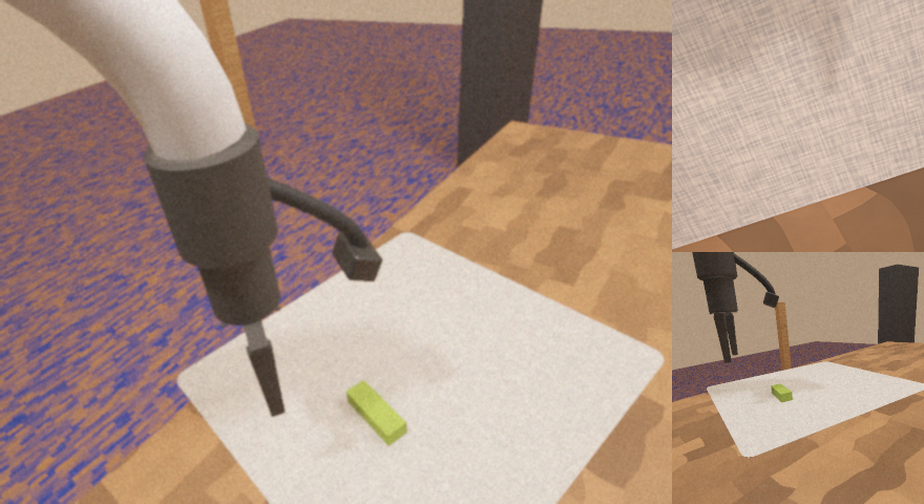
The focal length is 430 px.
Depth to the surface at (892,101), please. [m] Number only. 0.211
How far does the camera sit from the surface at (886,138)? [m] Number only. 0.220
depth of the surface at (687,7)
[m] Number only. 0.185
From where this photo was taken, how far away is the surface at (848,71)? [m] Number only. 0.203
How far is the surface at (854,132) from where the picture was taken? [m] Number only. 0.217
